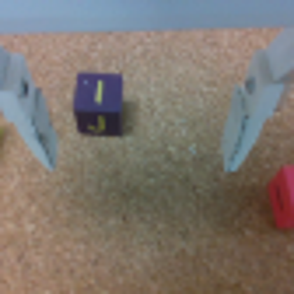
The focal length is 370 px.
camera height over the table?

approx. 25.9 cm

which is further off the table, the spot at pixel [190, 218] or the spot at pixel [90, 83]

the spot at pixel [90, 83]

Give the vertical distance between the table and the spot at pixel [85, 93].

approx. 3.7 cm

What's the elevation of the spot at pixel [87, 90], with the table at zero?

approx. 3.7 cm

